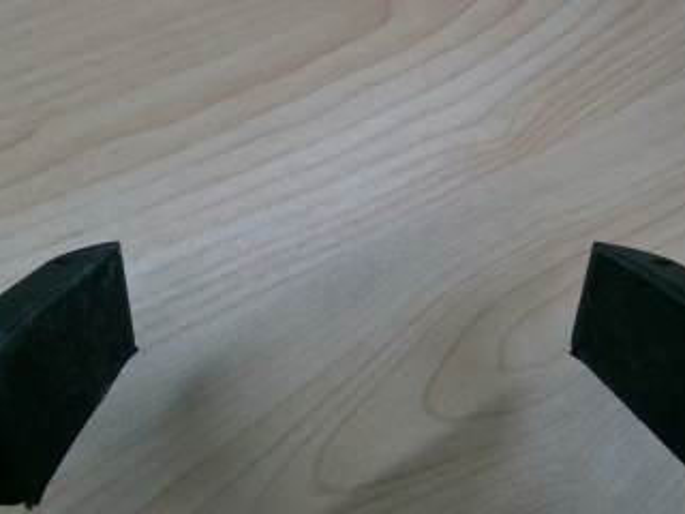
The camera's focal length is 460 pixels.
distance camera the surface at [506, 320]
Round it.
about 0.12 metres
Give the depth of the surface at [279, 382] relative to the camera. Round it.
about 0.11 metres
How far apart, point to point, are the surface at [581, 153] and the surface at [292, 382]? Round it.
about 0.11 metres
What depth would a depth sensor at the camera report for the surface at [249, 110]? Round it.
about 0.14 metres
